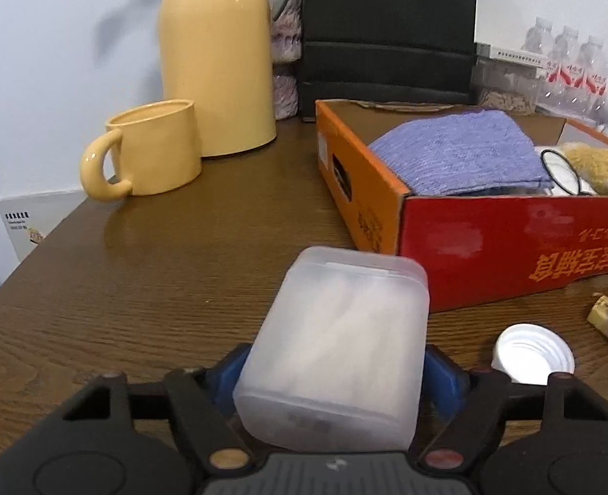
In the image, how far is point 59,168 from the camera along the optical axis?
75.7 cm

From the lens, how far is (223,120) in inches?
15.31

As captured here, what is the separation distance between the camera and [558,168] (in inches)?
10.16

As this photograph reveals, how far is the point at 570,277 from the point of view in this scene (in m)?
0.188

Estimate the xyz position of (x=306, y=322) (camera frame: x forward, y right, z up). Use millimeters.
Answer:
(126, 1, -26)

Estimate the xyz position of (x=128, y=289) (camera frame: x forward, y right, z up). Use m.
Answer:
(0.217, -0.114, -0.025)

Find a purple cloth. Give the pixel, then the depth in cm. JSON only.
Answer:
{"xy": [461, 151], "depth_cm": 22.5}

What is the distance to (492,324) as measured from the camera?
6.93 inches

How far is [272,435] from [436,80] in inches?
20.67

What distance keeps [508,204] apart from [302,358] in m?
0.114

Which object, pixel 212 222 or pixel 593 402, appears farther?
pixel 212 222

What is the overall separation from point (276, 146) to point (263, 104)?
2.17 inches

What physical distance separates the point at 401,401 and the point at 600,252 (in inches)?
7.38

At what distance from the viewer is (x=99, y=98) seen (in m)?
0.658

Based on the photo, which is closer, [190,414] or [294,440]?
[190,414]

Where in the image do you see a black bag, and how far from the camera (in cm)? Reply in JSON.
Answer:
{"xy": [389, 13], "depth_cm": 44.1}

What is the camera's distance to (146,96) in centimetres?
65.2

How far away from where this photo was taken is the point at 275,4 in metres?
0.352

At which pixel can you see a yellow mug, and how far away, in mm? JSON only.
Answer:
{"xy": [145, 151], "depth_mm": 312}

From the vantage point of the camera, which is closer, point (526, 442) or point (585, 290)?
point (526, 442)
